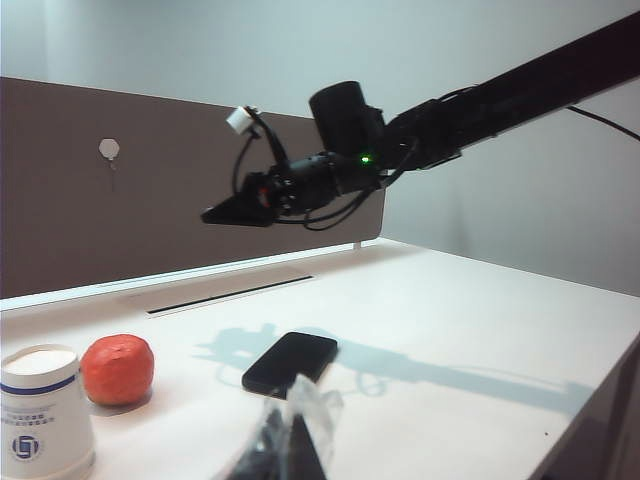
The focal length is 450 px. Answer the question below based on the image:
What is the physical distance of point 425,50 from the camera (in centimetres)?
142.9

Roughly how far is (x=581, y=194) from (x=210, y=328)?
1057mm

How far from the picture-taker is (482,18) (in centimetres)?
131.1

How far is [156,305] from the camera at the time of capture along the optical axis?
2.496 ft

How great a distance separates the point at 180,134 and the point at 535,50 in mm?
984

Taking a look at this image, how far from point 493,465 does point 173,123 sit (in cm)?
71.7

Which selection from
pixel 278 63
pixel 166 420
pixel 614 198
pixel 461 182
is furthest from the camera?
pixel 278 63

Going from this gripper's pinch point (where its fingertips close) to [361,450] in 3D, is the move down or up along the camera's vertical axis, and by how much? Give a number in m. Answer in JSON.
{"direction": "down", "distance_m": 0.163}

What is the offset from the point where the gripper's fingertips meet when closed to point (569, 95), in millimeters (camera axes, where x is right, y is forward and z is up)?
(217, 299, 164)

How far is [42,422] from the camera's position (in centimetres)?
34.2

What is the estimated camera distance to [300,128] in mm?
1037

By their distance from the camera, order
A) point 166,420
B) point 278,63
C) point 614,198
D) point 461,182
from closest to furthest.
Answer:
point 166,420, point 614,198, point 461,182, point 278,63

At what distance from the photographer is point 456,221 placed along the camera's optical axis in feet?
4.814

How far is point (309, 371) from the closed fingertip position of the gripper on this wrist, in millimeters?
480

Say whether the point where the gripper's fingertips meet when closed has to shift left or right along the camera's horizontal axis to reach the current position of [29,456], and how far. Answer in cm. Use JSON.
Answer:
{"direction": "left", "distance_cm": 21.5}

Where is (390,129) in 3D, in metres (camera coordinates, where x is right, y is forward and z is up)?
(0.063, 0.466, 0.115)

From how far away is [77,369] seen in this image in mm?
373

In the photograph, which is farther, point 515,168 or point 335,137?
point 515,168

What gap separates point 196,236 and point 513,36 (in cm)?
102.7

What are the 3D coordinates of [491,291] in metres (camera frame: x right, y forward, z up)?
(0.352, 0.985, -0.109)

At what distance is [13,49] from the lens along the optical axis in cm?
258.8

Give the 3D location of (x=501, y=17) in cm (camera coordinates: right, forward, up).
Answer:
(48.5, 128.1, 62.8)

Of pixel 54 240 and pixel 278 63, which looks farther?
pixel 278 63

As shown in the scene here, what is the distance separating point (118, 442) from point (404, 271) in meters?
0.774

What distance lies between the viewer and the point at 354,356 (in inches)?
24.84

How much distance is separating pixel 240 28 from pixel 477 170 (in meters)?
1.155

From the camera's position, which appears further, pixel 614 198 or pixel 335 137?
pixel 614 198
